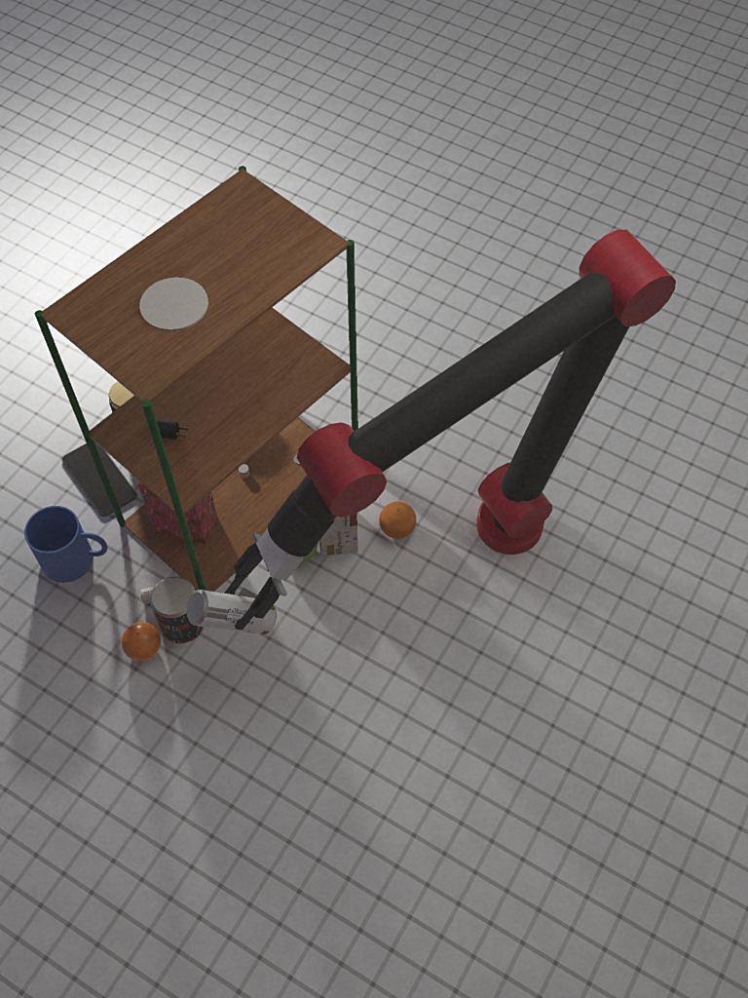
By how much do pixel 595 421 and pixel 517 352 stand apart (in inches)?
25.54

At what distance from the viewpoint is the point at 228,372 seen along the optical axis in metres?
1.768

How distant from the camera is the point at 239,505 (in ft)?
6.457

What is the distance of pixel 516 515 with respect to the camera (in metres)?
1.818

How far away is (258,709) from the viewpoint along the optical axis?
1777mm

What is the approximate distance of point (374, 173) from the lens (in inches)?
95.10

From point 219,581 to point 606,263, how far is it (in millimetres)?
853

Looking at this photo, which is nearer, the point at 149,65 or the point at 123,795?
the point at 123,795

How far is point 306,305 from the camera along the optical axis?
2.220 m

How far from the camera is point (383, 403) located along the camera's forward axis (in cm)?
209.2

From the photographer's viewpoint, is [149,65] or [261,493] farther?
[149,65]

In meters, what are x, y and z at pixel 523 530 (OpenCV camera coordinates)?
(0.256, 0.054, 1.868)

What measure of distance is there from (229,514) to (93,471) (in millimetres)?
272

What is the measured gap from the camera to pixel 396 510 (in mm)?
1900

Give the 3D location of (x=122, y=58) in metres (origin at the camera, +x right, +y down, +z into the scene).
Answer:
(-0.604, -1.054, 2.618)

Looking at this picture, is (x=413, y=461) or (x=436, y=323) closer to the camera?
(x=413, y=461)

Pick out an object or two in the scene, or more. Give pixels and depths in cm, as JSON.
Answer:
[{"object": "charger", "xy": [170, 429], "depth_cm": 168.0}, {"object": "can", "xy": [173, 609], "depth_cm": 174.8}]

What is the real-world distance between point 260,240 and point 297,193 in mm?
903
